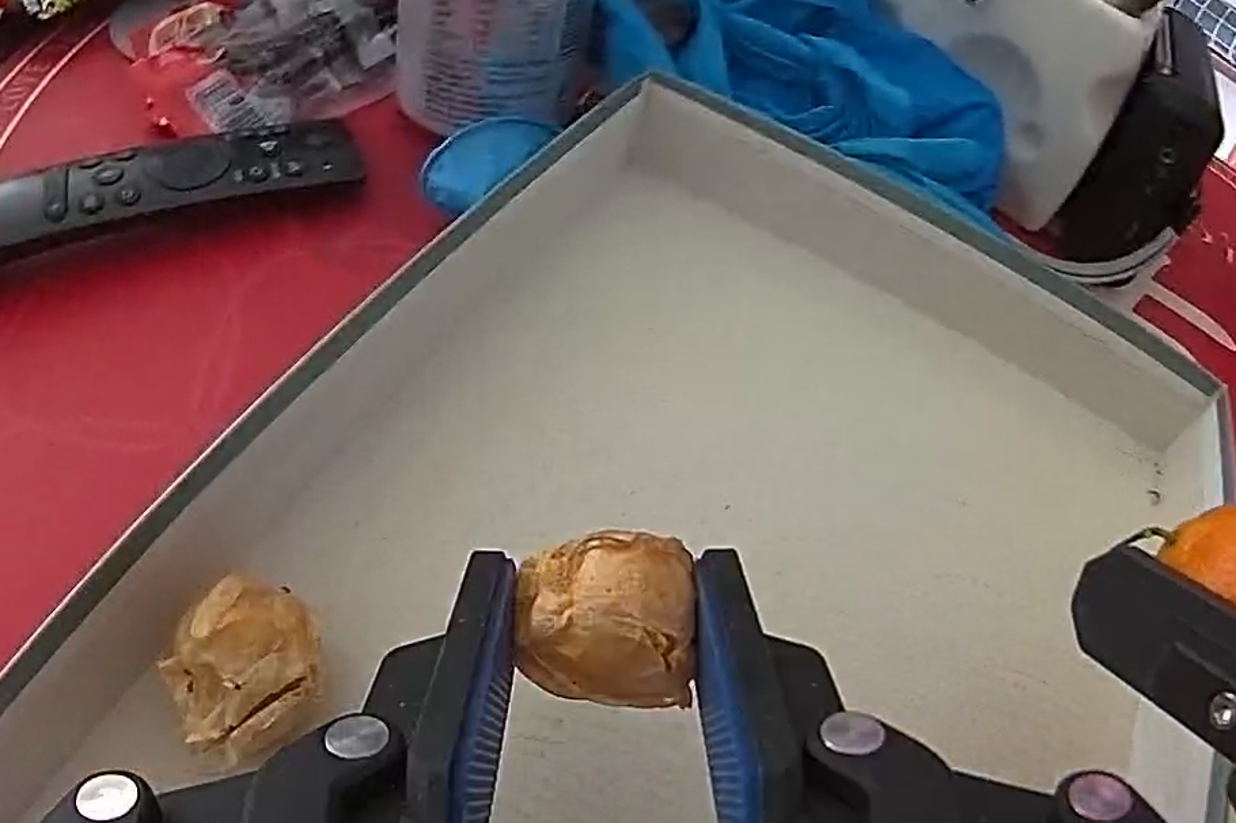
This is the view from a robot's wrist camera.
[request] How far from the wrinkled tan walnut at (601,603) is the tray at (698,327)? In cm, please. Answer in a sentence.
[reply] The Euclidean distance from the tray at (698,327) to the wrinkled tan walnut at (601,603) measures 12.7 centimetres.
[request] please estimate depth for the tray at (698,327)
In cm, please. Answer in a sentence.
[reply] In camera coordinates, the tray at (698,327) has a depth of 22.2 centimetres.
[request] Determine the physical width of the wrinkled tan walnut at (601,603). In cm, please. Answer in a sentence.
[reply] In reality, the wrinkled tan walnut at (601,603) is 2.4 centimetres wide.
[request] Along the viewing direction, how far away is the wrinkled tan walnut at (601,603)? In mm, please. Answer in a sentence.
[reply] From the lens, the wrinkled tan walnut at (601,603) is about 105 millimetres away.
